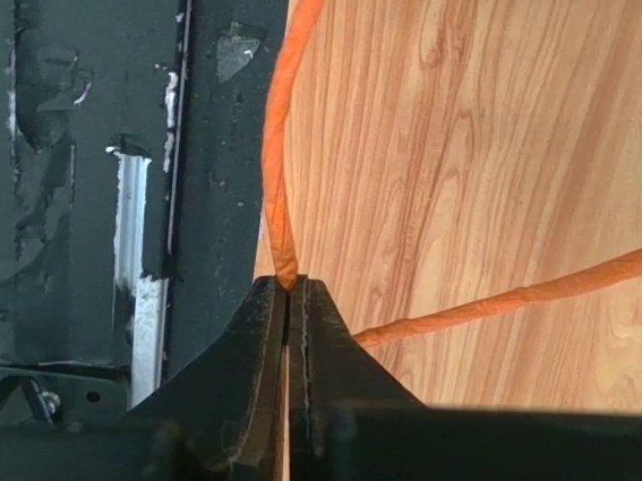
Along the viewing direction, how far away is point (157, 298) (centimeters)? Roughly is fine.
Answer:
The z-distance from the camera to point (157, 298) is 32 centimeters.
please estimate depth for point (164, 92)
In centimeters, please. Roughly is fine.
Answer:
From the viewpoint of this photo, point (164, 92) is 28 centimeters away.
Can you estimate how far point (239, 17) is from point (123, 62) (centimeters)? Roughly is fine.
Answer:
Between point (123, 62) and point (239, 17), the distance is 5 centimeters.
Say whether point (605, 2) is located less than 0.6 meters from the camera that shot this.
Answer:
Yep.
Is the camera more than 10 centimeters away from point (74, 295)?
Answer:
Yep.
